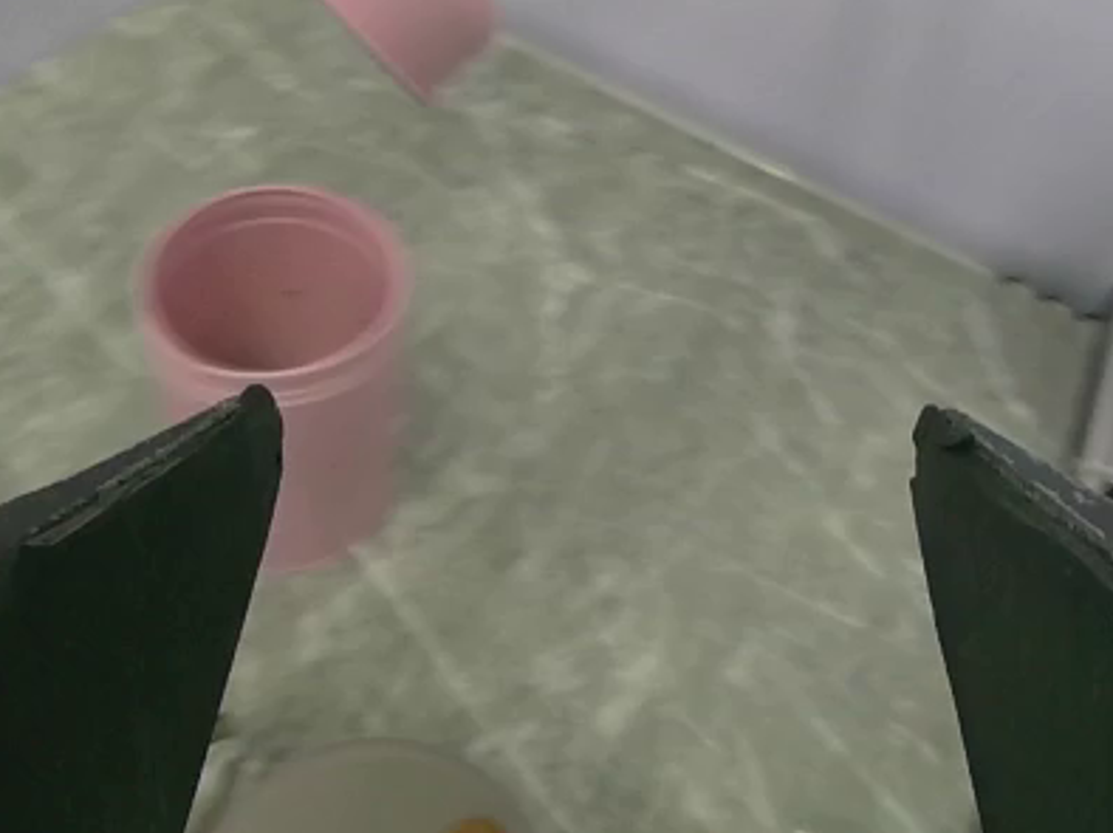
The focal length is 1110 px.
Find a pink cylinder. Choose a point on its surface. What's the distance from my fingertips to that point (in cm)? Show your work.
Where the fingertips would meet: pixel (593, 426), depth ≈ 14.9 cm
Pink cylinder: pixel (275, 289), depth ≈ 52.7 cm
Forward = object depth - fingertip depth = 52.7 - 14.9 = 37.8 cm
Right of the fingertips ≈ -16.7 cm
Down from the fingertips ≈ -2.0 cm
Distance = √(forward² + right² + down²) = √(37.8² + (-16.7)² + (-2.0)²) = 41.4 cm
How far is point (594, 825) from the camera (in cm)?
48.4
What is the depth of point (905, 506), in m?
0.635
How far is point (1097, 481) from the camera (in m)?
0.675
